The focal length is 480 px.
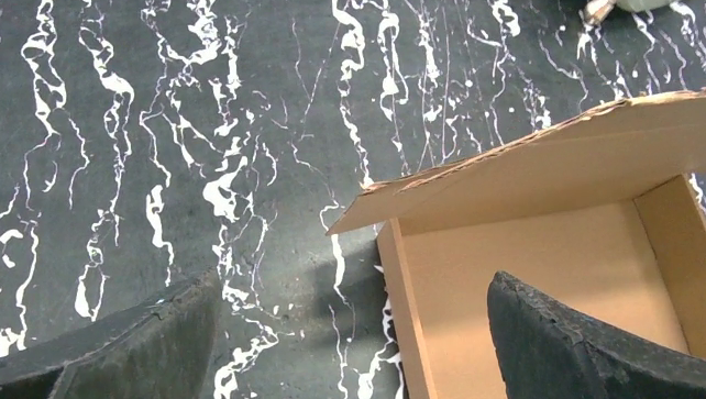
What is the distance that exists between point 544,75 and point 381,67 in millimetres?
170

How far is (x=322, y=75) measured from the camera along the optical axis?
1.480 feet

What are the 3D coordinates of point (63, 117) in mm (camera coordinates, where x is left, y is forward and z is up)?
(245, 406, 70)

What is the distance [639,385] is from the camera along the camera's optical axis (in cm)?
6.6

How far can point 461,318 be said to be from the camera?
38.8 centimetres

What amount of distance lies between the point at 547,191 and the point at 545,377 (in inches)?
10.66

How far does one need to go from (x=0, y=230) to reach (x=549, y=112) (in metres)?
0.491

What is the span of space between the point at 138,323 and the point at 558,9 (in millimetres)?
549

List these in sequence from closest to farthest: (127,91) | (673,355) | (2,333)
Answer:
(673,355)
(2,333)
(127,91)

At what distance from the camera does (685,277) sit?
0.399 m

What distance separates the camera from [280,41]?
0.458m

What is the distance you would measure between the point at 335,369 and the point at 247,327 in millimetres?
76

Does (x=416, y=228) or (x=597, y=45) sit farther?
(x=597, y=45)

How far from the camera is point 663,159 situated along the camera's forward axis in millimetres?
309

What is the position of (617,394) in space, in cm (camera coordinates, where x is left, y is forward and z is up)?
(-4.1, 7.2, -3.1)

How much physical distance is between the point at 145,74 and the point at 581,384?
1.433 ft

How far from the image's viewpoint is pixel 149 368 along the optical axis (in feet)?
0.313

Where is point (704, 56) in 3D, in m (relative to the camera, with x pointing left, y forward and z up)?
(-0.390, 0.521, 0.158)

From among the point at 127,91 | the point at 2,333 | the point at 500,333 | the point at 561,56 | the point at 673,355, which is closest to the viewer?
the point at 673,355

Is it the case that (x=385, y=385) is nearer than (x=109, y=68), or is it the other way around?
(x=385, y=385)

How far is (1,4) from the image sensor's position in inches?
17.09

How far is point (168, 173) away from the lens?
40.0 cm

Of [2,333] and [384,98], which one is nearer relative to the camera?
[2,333]
